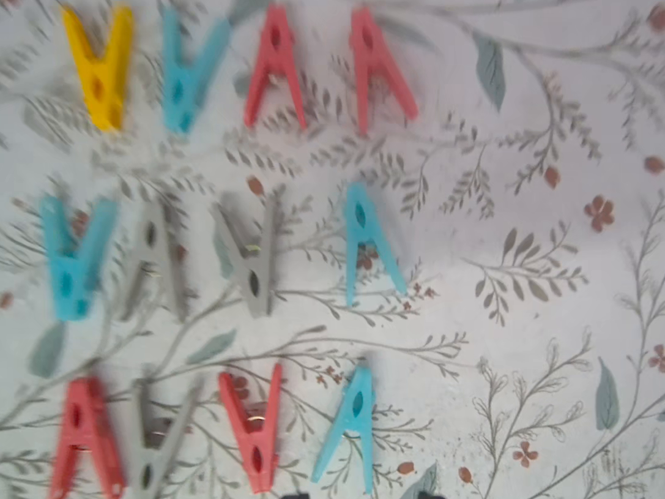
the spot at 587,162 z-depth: 21.3 cm
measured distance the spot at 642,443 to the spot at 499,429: 7.7 cm
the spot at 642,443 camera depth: 19.8 cm
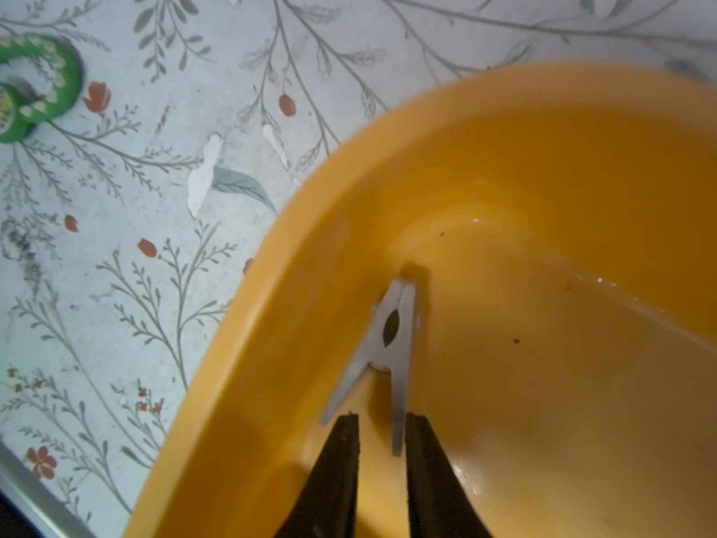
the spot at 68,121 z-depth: 13.2 cm
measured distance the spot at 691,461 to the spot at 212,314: 17.7 cm
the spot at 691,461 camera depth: 9.2 cm
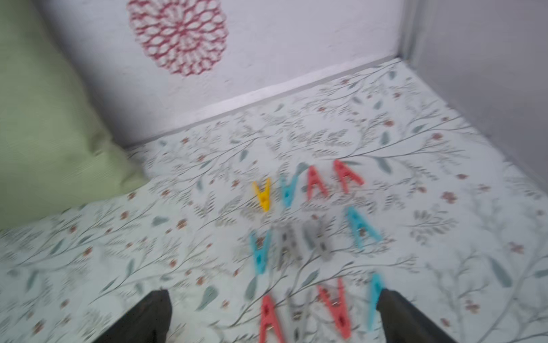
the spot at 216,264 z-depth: 32.2 cm
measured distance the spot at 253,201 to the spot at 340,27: 39.9 cm
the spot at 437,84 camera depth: 48.5 cm
